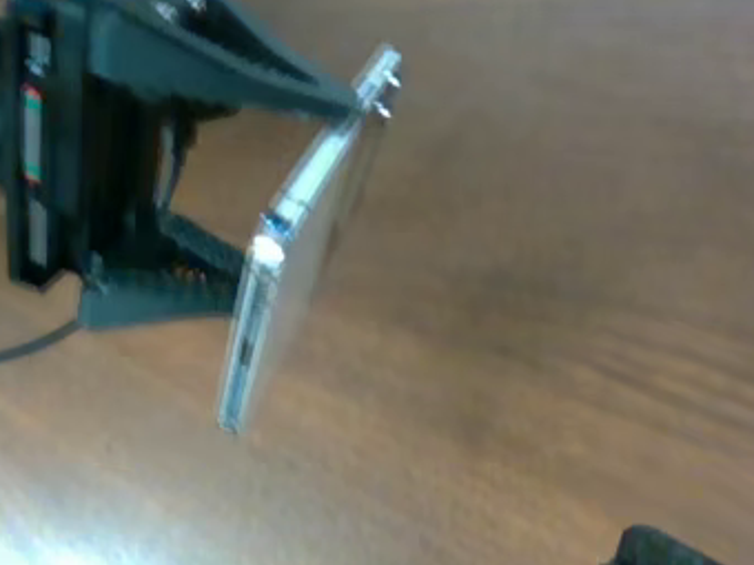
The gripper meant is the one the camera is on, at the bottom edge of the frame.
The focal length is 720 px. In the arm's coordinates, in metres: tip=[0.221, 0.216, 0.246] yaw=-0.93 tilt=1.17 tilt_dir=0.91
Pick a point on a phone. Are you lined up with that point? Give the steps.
Phone: pixel (304, 218)
Where the gripper would land if it went straight down: below the image
Error right in the image ≈ -0.010 m
Error up in the image ≈ 0.092 m
Image right, in the arm's axes = (cos(yaw), sin(yaw)) = (cos(-0.93), sin(-0.93)) = (0.598, -0.802)
Image up, in the arm's axes = (-sin(yaw), cos(yaw)) = (0.802, 0.598)
Move = error right × image right + error up × image up = -0.010 × (0.598, -0.802) + 0.092 × (0.802, 0.598) = (0.068, 0.063) m
Target = tip + move = (0.221, 0.216) + (0.068, 0.063) = (0.289, 0.279) m
Distance to move = √(0.068² + 0.063²) = 0.093 m
Lined up (within 0.02 m)? 0.093 ≥ 0.02, so no
